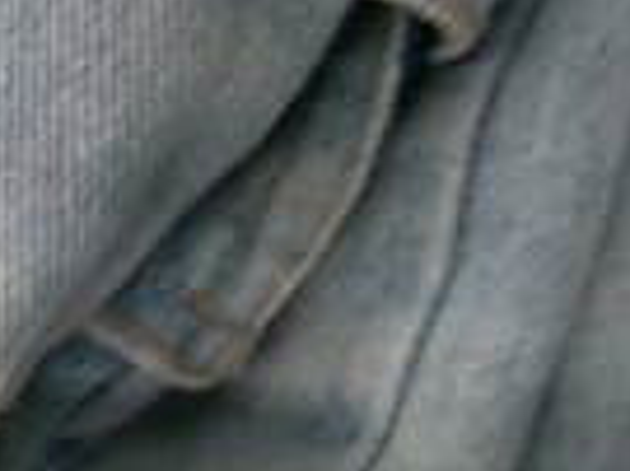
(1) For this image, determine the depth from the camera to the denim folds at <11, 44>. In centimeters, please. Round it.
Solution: 8
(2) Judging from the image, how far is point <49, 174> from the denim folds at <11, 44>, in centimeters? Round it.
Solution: 1
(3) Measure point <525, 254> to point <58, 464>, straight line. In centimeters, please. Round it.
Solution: 5
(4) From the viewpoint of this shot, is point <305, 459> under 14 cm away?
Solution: Yes.
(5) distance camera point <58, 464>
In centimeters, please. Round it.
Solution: 9
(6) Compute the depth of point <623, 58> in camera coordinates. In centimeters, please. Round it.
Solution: 10
